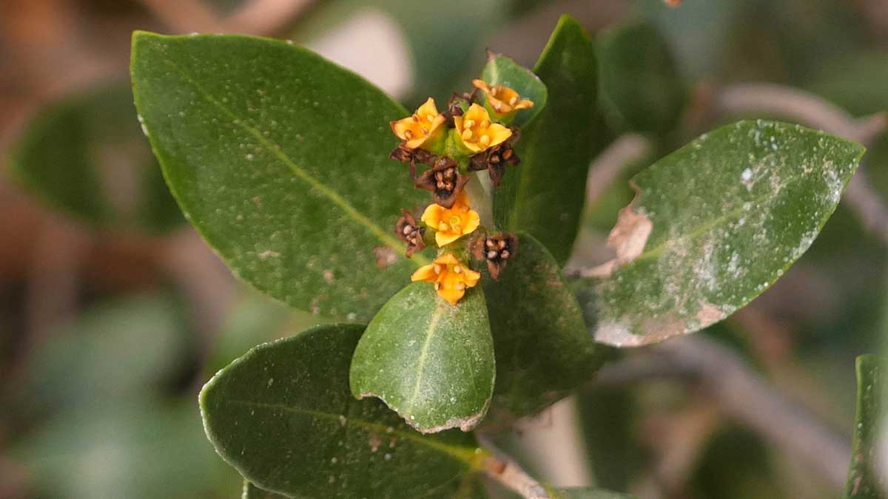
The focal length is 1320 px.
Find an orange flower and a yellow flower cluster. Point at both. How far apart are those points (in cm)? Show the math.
Orange flower: pixel (448, 277), depth ≈ 17.5 cm
Yellow flower cluster: pixel (451, 180), depth ≈ 17.8 cm
Gap across the image ≈ 1.3 cm
Depth gap = 17.8 − 17.5 = 0.3 cm
Straight-line distance = √(gap across the image² + depth gap²) = √(1.3² + 0.3²) = 1.3 cm
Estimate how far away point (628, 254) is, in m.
0.199
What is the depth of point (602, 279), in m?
0.201
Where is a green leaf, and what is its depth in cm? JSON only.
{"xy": [280, 165], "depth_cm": 19.0}
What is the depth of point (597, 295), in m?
0.201
